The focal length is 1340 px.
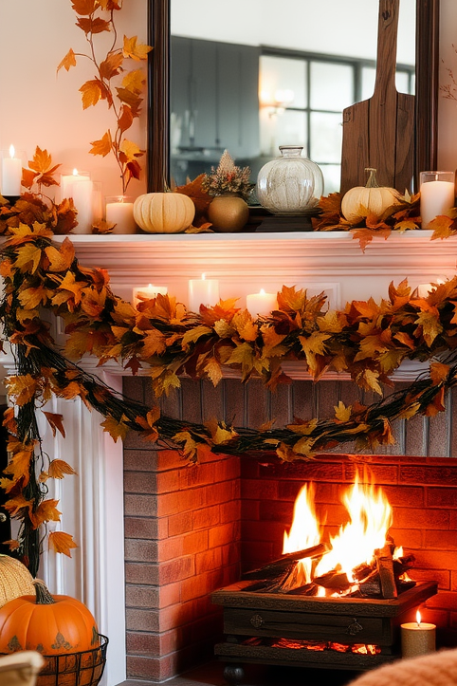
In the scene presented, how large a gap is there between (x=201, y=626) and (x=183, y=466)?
52 cm

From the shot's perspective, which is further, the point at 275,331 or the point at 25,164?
the point at 25,164

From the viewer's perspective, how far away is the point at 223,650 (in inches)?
146

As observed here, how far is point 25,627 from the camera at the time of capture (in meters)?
3.41

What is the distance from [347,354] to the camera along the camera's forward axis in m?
3.36

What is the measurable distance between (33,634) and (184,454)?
61 centimetres

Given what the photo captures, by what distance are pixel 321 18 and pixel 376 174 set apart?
49cm

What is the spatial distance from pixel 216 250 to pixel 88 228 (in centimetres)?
38

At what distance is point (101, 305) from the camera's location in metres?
3.55

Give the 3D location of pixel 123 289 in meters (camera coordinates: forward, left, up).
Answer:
(3.73, 0.29, 0.15)

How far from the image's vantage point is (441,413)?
3459mm

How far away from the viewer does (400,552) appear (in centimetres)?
383

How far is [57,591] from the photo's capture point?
149 inches

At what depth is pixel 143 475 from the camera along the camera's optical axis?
12.5 feet

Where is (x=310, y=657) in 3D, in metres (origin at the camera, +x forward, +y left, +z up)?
(3.64, -0.23, -0.87)

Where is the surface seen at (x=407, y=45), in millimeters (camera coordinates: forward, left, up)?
(3578, -475, 788)

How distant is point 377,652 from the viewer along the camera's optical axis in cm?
360

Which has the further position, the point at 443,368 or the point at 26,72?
the point at 26,72

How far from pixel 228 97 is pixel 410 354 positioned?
96 centimetres

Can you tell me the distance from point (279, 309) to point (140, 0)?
106 centimetres
